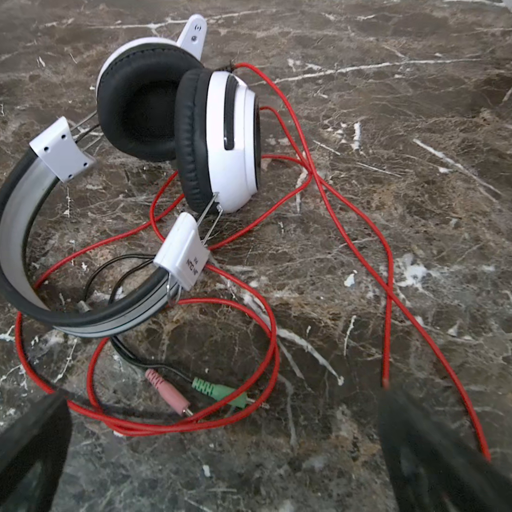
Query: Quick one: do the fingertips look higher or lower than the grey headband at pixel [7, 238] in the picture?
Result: lower
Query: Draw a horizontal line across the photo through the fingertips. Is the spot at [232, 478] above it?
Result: no
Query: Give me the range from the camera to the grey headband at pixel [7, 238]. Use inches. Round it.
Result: 9 inches
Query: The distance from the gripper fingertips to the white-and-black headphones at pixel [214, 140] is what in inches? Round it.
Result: 6 inches
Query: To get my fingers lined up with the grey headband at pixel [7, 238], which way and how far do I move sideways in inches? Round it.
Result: 6 inches left
